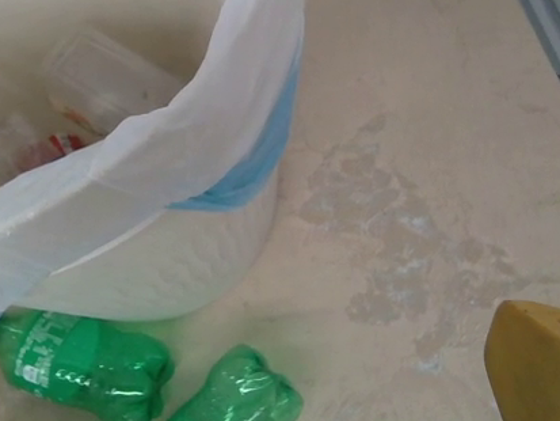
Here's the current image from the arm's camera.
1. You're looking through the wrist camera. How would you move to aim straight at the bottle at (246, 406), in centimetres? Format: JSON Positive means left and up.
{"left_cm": -1.5, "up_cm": -22.9}
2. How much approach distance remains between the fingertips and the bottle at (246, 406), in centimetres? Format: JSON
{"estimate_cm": 15.0}
